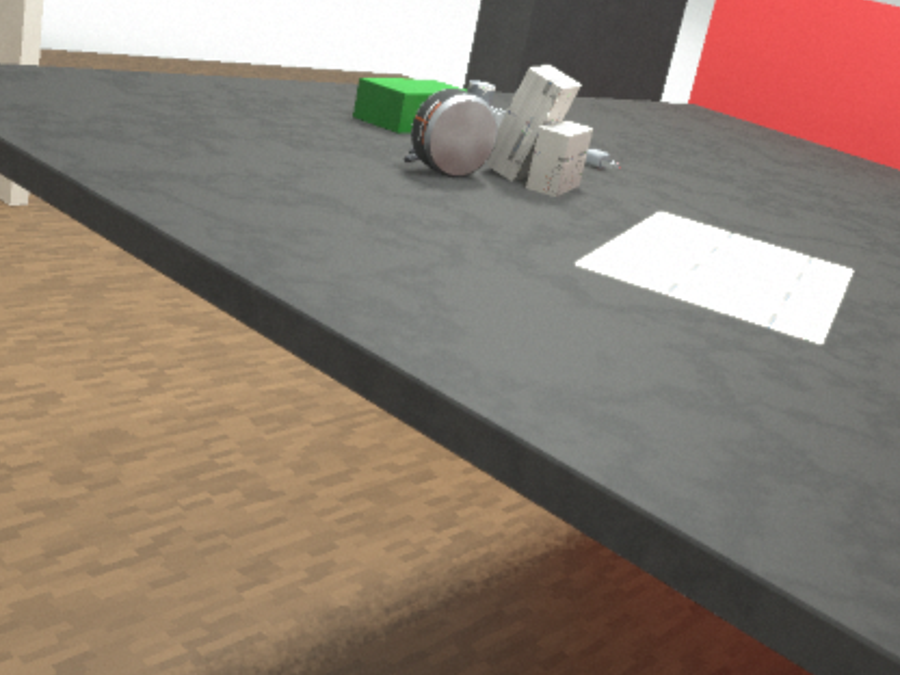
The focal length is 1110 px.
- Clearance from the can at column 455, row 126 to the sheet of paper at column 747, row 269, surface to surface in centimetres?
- 16.6 cm
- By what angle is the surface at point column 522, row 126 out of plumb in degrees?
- 0 deg
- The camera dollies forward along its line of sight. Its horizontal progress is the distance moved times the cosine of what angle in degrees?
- 21 deg
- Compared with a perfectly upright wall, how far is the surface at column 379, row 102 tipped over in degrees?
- 0 deg
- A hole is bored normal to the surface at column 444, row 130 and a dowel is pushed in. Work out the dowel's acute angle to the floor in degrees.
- 1 deg
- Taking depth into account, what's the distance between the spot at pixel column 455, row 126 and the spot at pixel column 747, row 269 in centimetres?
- 31.6 cm
